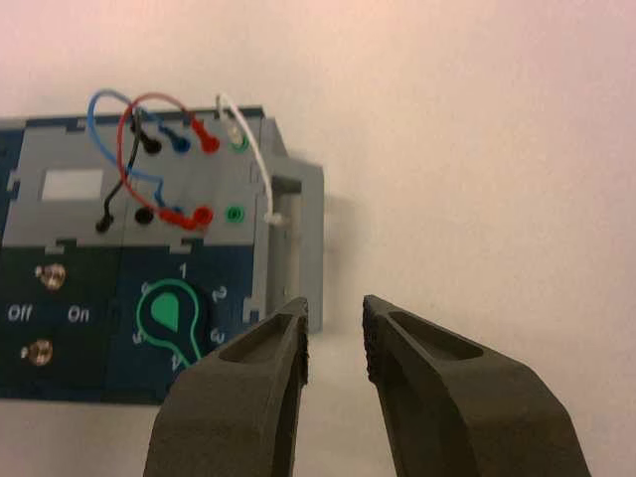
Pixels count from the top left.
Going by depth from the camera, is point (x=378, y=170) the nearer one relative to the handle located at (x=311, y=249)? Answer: No
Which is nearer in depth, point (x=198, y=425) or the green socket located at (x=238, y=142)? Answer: point (x=198, y=425)
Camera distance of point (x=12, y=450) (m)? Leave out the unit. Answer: 0.365
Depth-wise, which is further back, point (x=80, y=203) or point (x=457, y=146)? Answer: point (x=457, y=146)
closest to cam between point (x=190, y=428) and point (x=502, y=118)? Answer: point (x=190, y=428)
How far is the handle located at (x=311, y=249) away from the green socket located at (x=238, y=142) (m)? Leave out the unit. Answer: 0.098
